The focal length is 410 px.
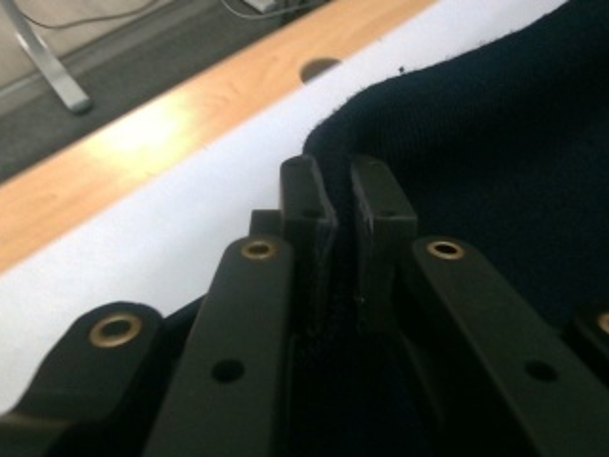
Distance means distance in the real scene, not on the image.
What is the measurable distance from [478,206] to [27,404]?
14.8 centimetres

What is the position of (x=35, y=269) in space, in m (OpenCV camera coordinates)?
(-0.179, 0.027, 0.269)

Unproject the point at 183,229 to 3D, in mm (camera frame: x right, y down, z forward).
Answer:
(-83, 1, 283)

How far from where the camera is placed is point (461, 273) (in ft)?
0.243

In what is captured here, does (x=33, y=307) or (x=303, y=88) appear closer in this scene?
(x=33, y=307)

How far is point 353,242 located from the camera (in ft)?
0.332

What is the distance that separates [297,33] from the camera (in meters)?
0.431

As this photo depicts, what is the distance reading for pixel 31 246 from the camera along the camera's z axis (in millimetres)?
300

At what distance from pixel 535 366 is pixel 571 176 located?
0.135 metres

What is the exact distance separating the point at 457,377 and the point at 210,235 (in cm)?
23.4

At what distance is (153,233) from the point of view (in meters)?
0.282

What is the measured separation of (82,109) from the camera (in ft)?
4.144

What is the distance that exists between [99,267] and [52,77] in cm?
136.0

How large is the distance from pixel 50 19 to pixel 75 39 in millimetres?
170

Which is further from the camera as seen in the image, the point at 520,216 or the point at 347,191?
the point at 520,216

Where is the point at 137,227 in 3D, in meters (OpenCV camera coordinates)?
(-0.116, -0.001, 0.284)

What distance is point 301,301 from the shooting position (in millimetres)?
91

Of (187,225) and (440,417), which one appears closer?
(440,417)

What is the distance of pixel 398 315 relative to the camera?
87mm

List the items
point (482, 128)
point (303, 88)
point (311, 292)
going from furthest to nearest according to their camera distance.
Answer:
point (303, 88) → point (482, 128) → point (311, 292)

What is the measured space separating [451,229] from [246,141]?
20.9 centimetres

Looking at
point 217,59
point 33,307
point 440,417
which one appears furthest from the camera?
point 217,59

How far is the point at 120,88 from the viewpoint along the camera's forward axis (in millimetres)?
1332
